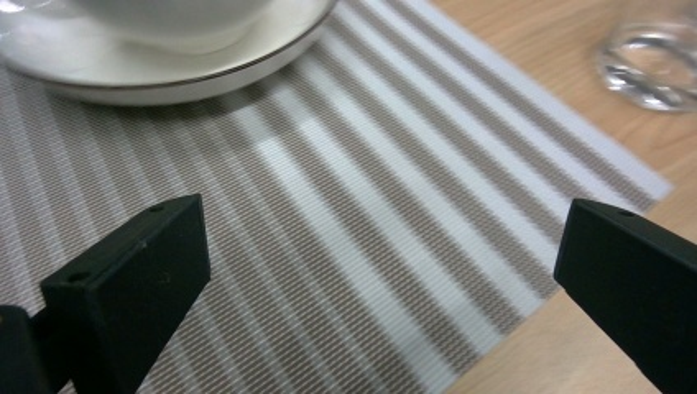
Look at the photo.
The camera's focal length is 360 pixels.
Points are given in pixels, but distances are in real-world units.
Straight-line distance, point (84, 114) to point (378, 363): 18.1 centimeters.
Point (84, 114) is at a depth of 17.6 centimeters.
Looking through the camera, point (308, 109) is about 18.3 centimeters away.
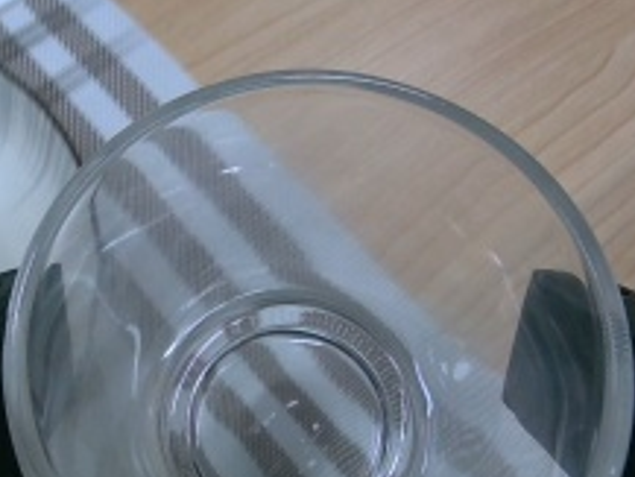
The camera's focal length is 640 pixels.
Straight-line distance, point (396, 33) to point (469, 48): 2.6 centimeters.
Point (30, 168) is at a depth of 18.5 centimeters.
Looking through the camera, point (396, 33) is about 23.4 centimeters away.
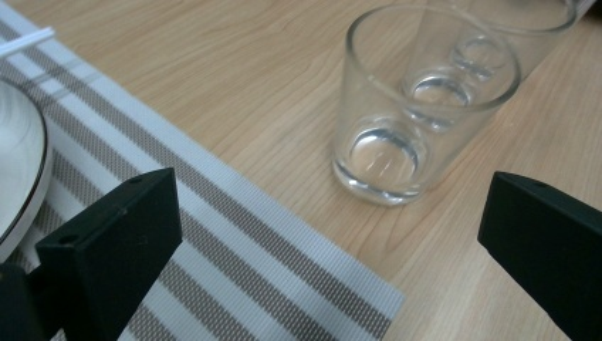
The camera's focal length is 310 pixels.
Straight-line distance, point (344, 252) to point (375, 63): 10.6 centimeters.
Point (440, 80) is at a depth of 17.8 centimeters.
Looking through the camera, point (375, 63) is about 17.3 centimeters away.
